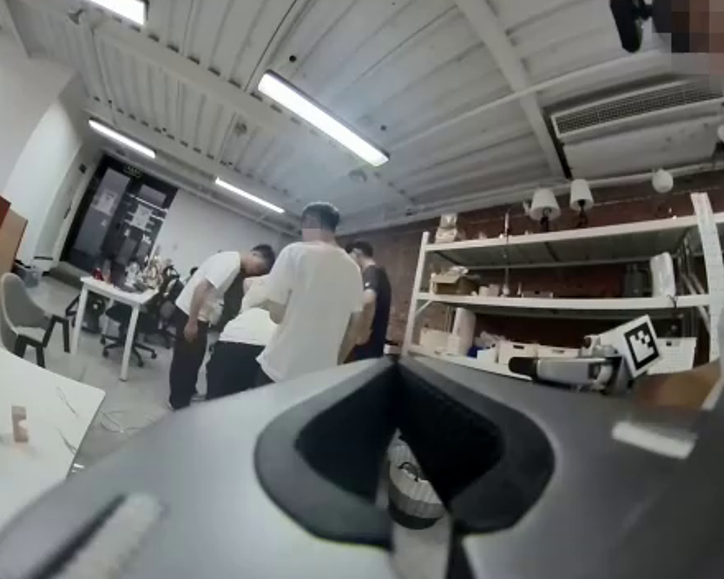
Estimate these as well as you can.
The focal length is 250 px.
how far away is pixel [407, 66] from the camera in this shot 51.7 inches
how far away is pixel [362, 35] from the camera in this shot 44.6 inches
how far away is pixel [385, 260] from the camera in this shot 142.2 inches
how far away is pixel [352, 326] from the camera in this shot 48.7 inches
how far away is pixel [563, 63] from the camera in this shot 33.9 inches
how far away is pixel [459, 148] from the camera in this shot 80.6 inches
